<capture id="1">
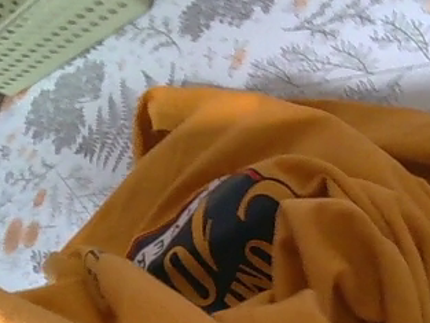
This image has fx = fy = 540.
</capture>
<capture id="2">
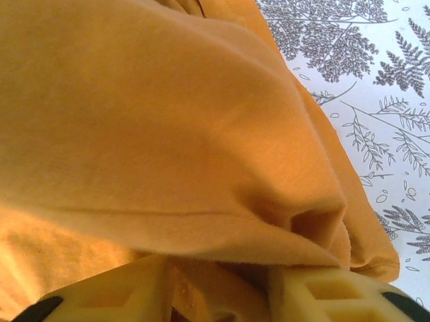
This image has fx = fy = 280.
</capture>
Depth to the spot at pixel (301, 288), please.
Approx. 66 mm
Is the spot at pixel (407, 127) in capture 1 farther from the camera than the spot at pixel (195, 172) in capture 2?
Yes
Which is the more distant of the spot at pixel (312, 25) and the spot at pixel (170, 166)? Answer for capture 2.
The spot at pixel (312, 25)
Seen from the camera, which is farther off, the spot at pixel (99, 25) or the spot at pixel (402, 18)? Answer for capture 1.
The spot at pixel (99, 25)
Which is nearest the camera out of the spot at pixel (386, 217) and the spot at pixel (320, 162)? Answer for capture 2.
The spot at pixel (320, 162)
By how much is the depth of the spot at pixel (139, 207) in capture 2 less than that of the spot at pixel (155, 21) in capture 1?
460 mm
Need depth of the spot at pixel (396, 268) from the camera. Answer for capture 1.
Approx. 173 mm
